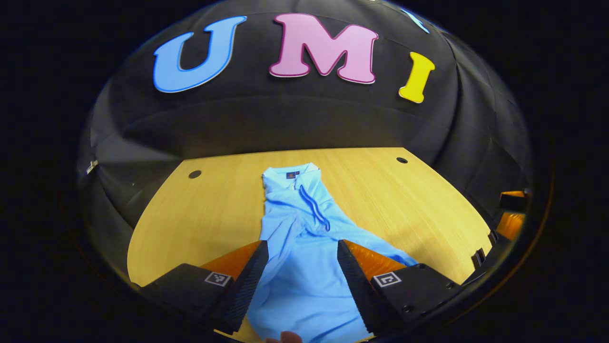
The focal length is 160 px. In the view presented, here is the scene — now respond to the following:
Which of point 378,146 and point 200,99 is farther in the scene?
point 378,146

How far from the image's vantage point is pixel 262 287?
170mm

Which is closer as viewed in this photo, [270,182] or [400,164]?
[270,182]

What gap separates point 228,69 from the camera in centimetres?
29.5

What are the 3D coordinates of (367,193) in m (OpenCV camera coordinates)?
(0.174, 0.058, 0.384)

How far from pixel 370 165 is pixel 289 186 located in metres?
0.306

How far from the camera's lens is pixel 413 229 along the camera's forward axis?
26.1 cm

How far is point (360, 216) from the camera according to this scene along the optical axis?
0.315 meters

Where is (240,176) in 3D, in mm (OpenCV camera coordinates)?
(-195, 6, 447)

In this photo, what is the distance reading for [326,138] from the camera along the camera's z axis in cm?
56.5

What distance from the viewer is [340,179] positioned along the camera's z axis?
1.450 ft

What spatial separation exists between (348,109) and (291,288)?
1.877 feet

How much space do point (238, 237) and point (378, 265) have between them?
259 millimetres

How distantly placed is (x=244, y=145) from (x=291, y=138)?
0.183m

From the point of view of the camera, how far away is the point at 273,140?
1.791 feet

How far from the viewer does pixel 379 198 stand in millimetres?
364

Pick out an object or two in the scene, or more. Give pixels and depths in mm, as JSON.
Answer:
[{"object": "light blue shirt", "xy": [304, 248], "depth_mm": 234}, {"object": "wooden table", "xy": [200, 214], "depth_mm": 297}]
